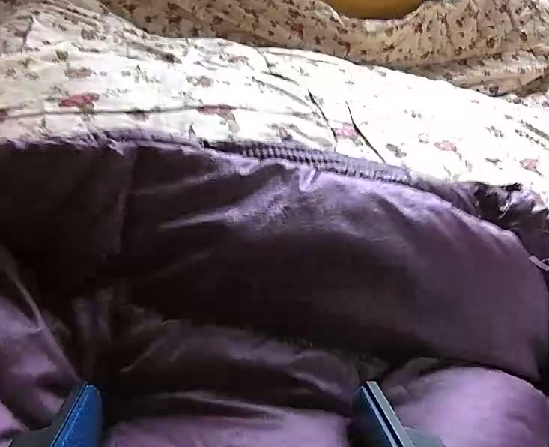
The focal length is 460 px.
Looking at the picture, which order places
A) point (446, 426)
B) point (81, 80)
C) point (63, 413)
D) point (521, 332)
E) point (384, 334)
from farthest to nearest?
point (81, 80) > point (521, 332) > point (384, 334) > point (446, 426) > point (63, 413)

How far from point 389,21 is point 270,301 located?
3.002ft

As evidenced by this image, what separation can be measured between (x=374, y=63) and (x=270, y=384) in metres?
0.937

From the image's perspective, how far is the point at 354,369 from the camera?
0.407 ft

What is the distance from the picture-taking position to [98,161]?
128mm

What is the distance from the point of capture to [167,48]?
1.994 ft

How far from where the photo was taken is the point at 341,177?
0.152 metres

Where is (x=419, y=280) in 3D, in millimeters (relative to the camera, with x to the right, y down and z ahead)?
(45, 17, 137)

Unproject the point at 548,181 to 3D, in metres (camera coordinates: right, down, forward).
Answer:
(0.260, -0.046, 0.381)

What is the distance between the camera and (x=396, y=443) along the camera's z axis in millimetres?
84

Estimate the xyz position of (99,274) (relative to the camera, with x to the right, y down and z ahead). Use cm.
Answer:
(-5.1, 1.4, 12.7)

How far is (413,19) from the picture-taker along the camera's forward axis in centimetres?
92.0

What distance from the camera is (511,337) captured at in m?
0.152

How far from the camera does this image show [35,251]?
0.420ft

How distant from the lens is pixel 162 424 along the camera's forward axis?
0.101 meters

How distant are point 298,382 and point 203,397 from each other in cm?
2.5

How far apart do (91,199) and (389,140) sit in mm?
283

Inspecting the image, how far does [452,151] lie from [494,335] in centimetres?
25.6

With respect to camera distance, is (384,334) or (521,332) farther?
(521,332)

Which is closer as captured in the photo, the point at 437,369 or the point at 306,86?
the point at 437,369

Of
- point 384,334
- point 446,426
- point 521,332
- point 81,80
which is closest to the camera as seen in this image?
point 446,426

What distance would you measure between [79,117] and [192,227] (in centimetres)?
21.6

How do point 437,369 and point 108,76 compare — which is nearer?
point 437,369
